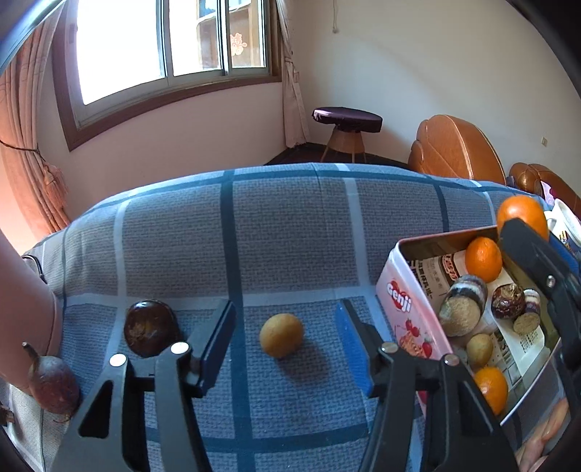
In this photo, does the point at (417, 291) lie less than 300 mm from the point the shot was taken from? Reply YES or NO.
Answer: YES.
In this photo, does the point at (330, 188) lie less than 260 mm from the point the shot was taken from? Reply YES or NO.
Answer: YES.
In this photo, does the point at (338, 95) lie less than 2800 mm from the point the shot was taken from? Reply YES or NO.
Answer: YES.
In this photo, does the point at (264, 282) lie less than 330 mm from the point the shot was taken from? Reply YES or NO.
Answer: YES.
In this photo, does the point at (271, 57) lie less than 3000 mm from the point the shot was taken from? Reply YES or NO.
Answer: YES.
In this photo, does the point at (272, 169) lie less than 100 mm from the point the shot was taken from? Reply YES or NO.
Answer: NO.
